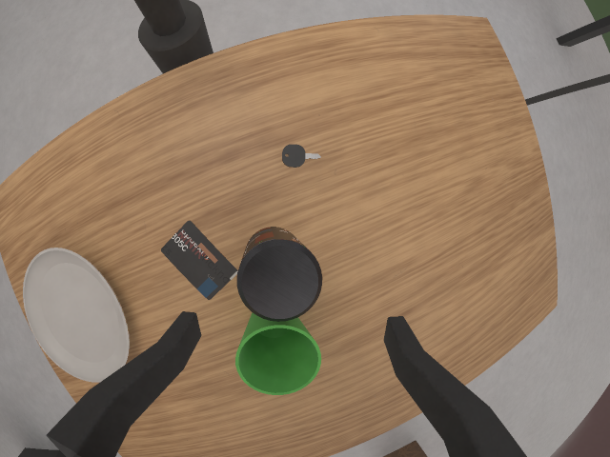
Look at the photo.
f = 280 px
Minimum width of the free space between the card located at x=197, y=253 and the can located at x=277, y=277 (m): 0.014
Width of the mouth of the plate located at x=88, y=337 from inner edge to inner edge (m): 0.192
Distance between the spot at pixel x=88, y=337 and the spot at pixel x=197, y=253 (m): 0.220
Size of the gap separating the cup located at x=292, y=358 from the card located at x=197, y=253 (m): 0.044
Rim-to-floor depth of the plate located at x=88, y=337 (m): 0.019
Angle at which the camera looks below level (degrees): 80
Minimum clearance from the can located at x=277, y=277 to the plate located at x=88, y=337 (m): 0.168
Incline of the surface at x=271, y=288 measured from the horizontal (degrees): 0
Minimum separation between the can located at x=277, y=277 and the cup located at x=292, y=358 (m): 0.011
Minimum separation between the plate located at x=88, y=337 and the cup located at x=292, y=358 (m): 0.153
